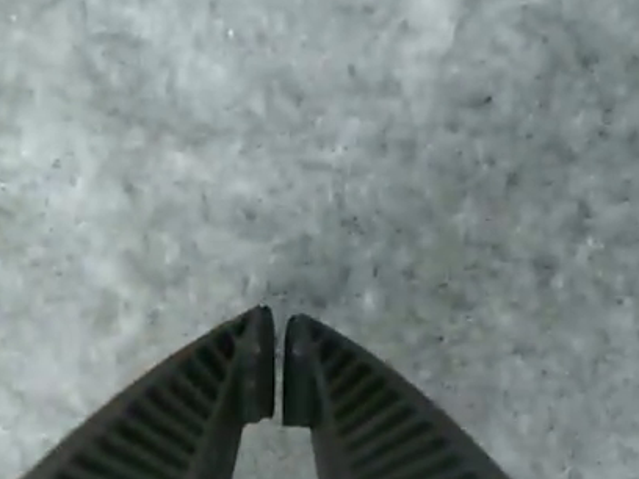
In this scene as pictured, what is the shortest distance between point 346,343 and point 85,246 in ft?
0.170

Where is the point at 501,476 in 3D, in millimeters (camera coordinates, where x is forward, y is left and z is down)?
(89, -23, 30)

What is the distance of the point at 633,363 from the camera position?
14.2 centimetres

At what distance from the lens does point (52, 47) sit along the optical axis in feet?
0.413

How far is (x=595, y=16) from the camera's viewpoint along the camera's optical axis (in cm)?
13.3

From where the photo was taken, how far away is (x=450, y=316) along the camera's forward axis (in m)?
0.137

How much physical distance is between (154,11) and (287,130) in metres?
0.032

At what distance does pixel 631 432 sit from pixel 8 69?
0.139 m

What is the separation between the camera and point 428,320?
0.137 meters

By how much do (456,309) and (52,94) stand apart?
0.085 metres

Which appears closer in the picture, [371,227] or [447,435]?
[447,435]

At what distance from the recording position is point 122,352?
0.133 metres

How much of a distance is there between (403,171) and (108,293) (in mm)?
59

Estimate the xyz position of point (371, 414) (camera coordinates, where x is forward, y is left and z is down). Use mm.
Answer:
(101, -7, 25)

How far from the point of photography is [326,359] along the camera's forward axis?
0.377ft

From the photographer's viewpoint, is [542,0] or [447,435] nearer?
[447,435]

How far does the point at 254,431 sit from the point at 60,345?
39 mm

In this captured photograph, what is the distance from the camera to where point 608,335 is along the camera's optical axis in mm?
141

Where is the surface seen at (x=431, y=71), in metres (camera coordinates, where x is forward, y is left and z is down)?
(0.132, -0.021, -0.032)

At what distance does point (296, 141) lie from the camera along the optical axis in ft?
0.429
